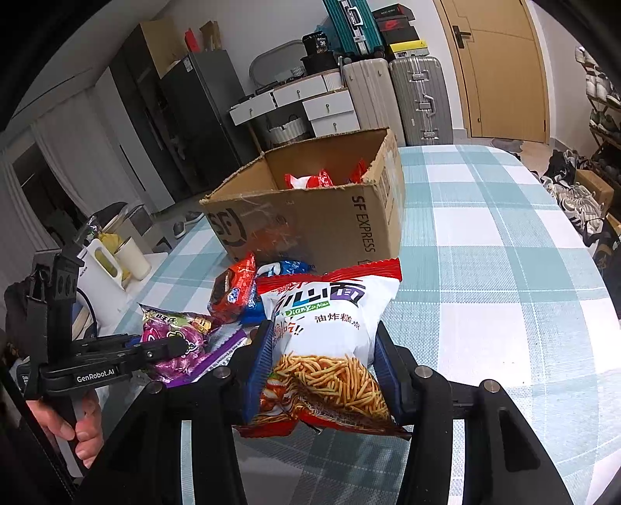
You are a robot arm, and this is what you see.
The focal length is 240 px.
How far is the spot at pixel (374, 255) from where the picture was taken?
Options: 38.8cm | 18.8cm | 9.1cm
18.8cm
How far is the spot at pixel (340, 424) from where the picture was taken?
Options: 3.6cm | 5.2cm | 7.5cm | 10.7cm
7.5cm
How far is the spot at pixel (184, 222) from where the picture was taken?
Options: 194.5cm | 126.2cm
194.5cm
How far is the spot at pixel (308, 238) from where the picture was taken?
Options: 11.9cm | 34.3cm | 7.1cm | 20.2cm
20.2cm
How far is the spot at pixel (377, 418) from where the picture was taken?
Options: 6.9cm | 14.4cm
6.9cm
